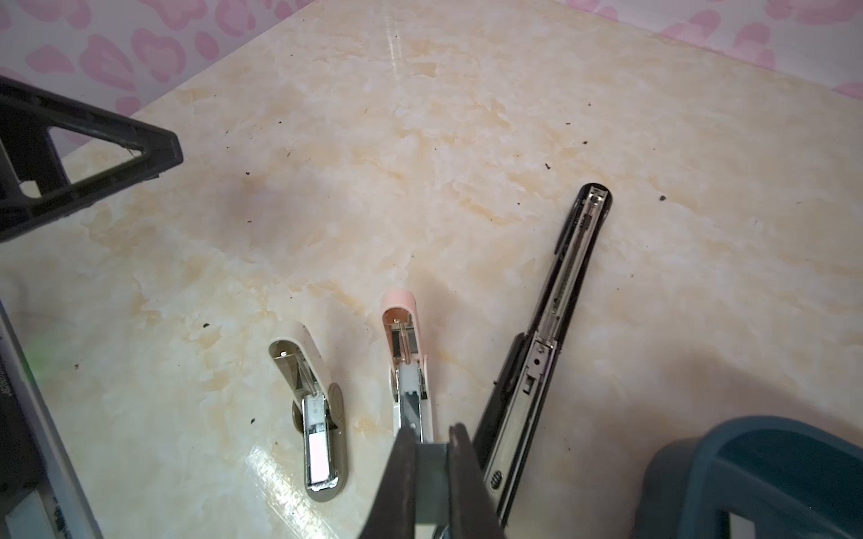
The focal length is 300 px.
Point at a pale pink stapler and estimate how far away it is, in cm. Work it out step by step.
Location: (409, 375)
Edge pixels: (388, 367), (426, 363)
Apparent size = √((426 − 388)² + (367 − 363)²) = 38 px
Physical size ≈ 2.7 cm
Depth = focal length × physical size ÷ apparent size = 300 × 2.7 ÷ 38 = 21.3 cm
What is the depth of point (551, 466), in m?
0.199
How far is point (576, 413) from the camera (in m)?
0.211
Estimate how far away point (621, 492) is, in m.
0.190
